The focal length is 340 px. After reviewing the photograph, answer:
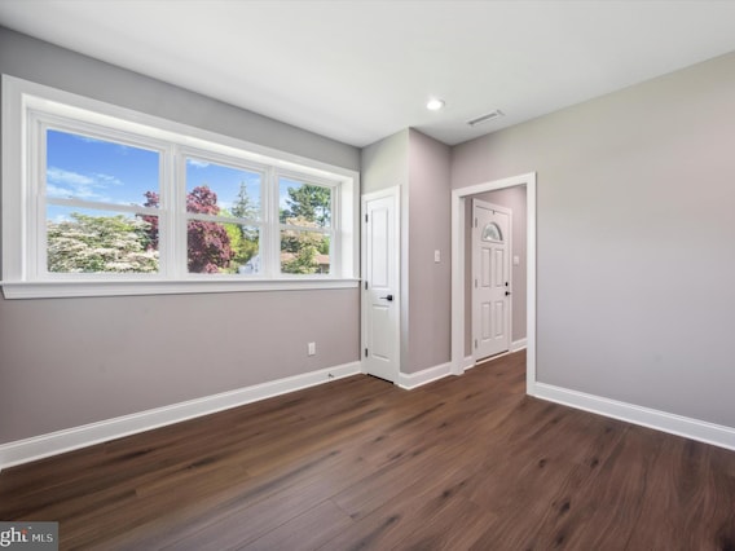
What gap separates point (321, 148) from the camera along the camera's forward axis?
12.3 feet

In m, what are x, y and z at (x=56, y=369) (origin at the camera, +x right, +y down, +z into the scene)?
(-2.04, 0.62, 2.35)

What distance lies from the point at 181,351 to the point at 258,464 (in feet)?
3.93

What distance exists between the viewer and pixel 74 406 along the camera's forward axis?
2.40 meters

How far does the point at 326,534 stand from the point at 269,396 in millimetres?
1858

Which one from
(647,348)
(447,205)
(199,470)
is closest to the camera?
(199,470)

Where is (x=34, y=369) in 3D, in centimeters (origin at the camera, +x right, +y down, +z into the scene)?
(-212, 60, 229)

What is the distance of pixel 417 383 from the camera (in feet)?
11.7

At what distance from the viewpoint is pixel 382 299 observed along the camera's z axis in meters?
3.86

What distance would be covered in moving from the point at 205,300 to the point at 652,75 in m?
3.99

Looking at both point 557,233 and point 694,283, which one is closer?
point 694,283

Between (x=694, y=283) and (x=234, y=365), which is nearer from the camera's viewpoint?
(x=694, y=283)

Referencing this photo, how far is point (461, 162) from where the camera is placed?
152 inches

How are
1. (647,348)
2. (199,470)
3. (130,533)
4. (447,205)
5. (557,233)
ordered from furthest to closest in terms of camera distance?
1. (447,205)
2. (557,233)
3. (647,348)
4. (199,470)
5. (130,533)

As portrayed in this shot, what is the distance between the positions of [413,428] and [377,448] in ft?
1.30

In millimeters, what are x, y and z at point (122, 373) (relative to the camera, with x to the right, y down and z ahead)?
(-1775, 711, 2568)

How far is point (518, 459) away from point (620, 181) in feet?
7.60

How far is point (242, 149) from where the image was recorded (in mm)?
3163

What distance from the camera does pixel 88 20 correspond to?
84.3 inches

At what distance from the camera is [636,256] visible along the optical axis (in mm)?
2609

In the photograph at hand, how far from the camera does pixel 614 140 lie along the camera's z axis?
8.95ft

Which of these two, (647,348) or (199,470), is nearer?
(199,470)

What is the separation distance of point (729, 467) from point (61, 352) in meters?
4.31
